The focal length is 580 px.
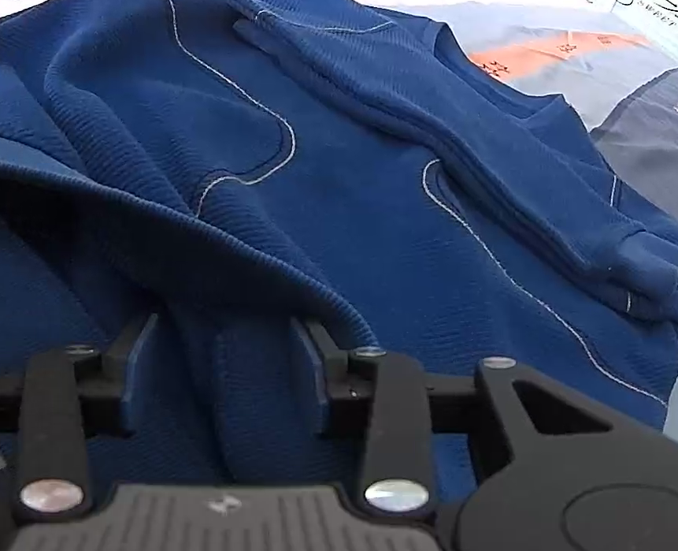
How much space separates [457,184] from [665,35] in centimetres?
223.9

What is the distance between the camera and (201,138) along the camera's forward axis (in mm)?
284

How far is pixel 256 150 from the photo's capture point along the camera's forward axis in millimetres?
297

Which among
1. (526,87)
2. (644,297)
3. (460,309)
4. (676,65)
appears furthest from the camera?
(676,65)

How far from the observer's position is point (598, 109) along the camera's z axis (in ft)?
2.064

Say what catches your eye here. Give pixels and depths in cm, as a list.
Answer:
- blue sweater (226, 143): 29.1 cm

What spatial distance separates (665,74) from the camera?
1.050m

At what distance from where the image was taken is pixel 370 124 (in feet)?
1.163

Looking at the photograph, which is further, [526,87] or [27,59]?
[526,87]

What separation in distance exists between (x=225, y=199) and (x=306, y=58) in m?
0.161

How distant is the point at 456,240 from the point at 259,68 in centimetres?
17.3

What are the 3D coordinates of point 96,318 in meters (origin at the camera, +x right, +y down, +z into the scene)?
(-0.071, 0.014, 0.164)

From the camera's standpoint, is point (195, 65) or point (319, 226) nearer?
point (319, 226)

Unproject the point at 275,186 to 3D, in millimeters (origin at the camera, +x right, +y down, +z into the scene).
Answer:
(-31, -43, 284)

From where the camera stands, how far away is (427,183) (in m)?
0.322

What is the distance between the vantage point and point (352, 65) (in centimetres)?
37.8

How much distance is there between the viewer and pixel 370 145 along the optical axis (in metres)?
0.342

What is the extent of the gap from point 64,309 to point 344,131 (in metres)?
0.223
